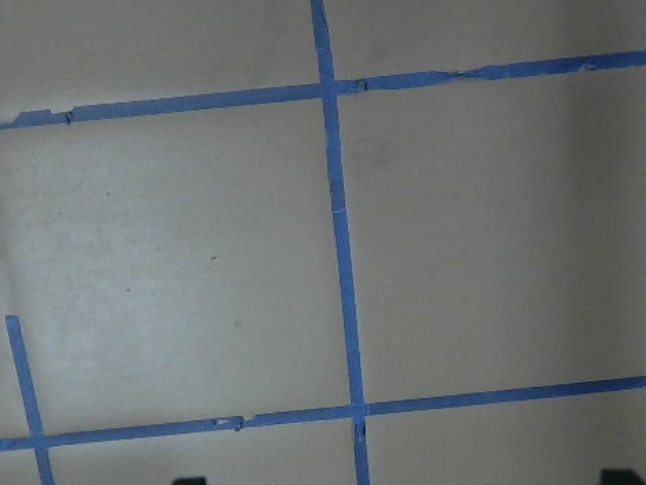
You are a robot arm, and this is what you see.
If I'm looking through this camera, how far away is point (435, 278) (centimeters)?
46.9 cm
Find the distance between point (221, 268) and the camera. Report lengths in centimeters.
47.1 cm
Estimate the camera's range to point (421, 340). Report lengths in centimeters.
47.9 cm
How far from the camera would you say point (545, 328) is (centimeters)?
47.5 cm
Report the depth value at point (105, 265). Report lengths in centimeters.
47.2 cm
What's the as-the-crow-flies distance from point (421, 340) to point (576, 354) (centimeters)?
11.9 cm
